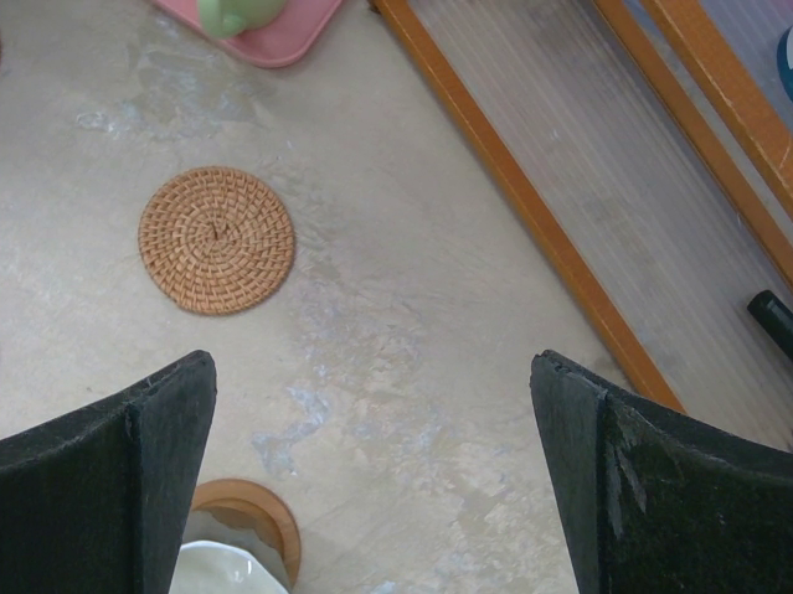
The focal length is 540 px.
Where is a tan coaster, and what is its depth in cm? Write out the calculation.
Position in the image: (216, 236)
Edge pixels: (150, 273), (283, 207)
Apparent size = sqrt((283 - 150)**2 + (273 - 207)**2) = 148 px
True size ~ 9.6 cm
Depth = focal length * true size / apparent size = 540 * 9.6 / 148 = 35.0 cm
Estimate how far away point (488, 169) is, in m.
0.41
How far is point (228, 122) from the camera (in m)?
0.37
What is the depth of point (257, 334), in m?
0.35
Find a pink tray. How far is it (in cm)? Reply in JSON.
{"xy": [271, 46], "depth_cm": 37.9}
